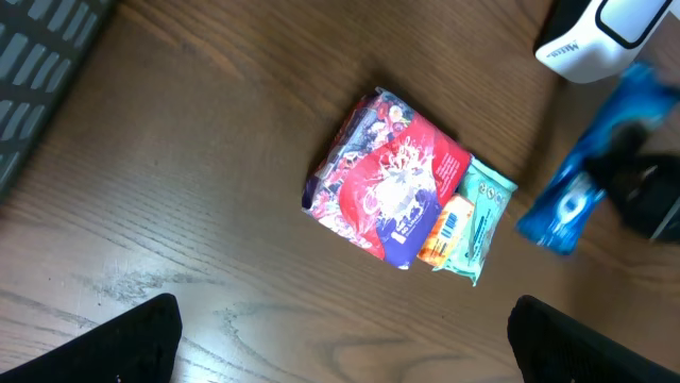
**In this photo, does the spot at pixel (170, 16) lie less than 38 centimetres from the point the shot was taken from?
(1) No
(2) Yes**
(2)

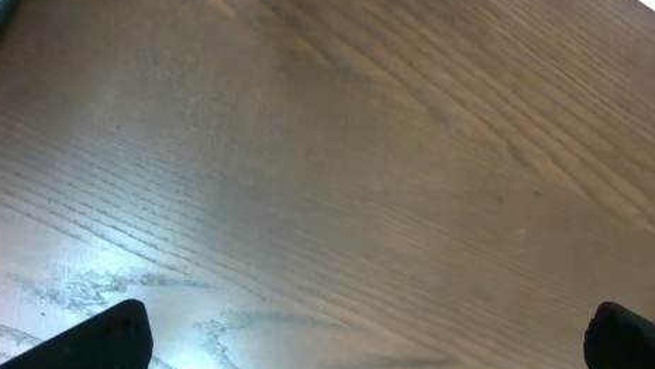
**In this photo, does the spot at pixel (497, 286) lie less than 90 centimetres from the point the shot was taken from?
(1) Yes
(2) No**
(1)

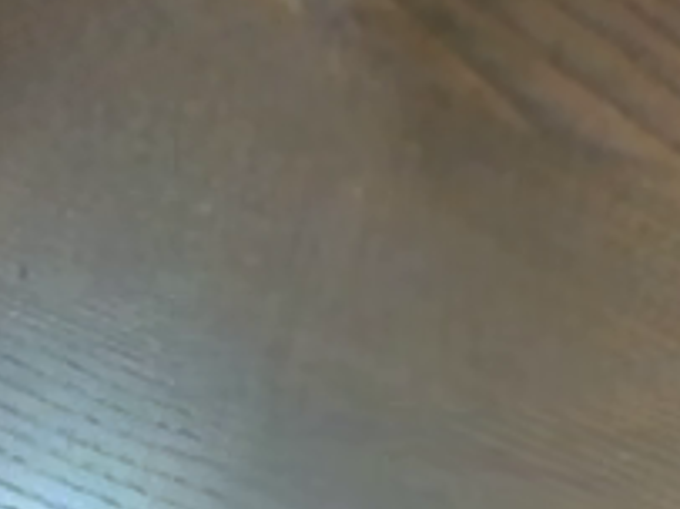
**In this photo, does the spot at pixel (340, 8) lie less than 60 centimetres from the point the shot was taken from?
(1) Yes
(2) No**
(1)

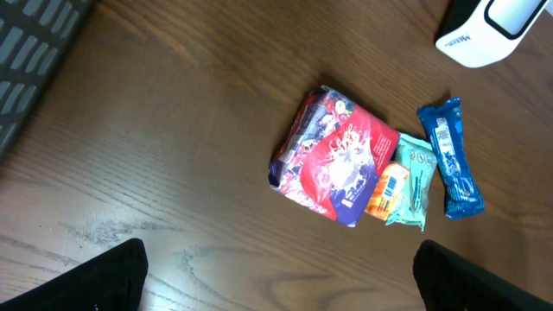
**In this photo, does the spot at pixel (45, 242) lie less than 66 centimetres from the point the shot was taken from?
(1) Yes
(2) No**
(1)

